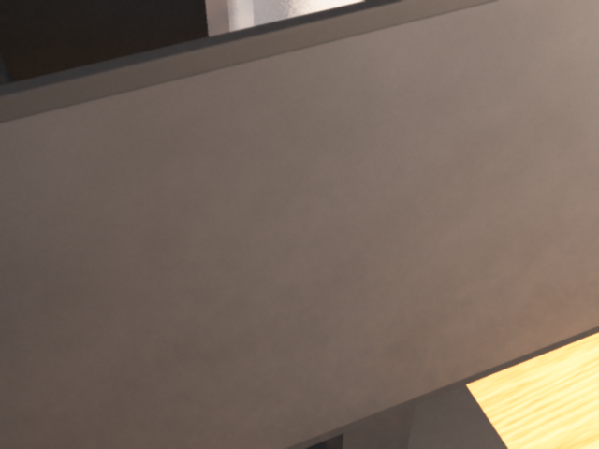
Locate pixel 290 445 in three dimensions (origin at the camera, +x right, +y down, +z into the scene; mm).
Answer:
(-6, 137, 504)

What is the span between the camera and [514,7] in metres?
0.33

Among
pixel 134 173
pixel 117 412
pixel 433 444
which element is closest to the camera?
pixel 134 173

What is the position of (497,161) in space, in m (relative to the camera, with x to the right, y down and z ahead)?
(0.095, -0.030, 0.390)

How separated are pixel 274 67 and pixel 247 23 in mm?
466

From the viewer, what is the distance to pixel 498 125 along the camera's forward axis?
0.37 metres

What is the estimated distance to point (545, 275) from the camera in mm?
487

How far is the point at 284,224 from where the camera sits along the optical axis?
359 millimetres

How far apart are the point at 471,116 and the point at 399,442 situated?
311mm

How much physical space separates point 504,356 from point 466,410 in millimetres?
131

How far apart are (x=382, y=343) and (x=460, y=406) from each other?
22.6cm

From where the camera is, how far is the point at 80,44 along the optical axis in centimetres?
88.1

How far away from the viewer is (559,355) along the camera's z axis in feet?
2.31

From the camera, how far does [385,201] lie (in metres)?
0.38

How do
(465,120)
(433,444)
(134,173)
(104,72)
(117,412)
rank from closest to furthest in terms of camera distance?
1. (104,72)
2. (134,173)
3. (465,120)
4. (117,412)
5. (433,444)

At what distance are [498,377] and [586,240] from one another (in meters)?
0.24

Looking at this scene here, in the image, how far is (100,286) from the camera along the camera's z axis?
33.9 cm

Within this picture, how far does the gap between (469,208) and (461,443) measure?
0.29 m

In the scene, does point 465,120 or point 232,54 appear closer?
point 232,54

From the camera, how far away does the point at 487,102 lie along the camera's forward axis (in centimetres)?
35.8

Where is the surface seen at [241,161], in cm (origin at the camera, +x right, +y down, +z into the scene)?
(-2.3, -2.5, 32.2)

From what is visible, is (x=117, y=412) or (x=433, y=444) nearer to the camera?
(x=117, y=412)
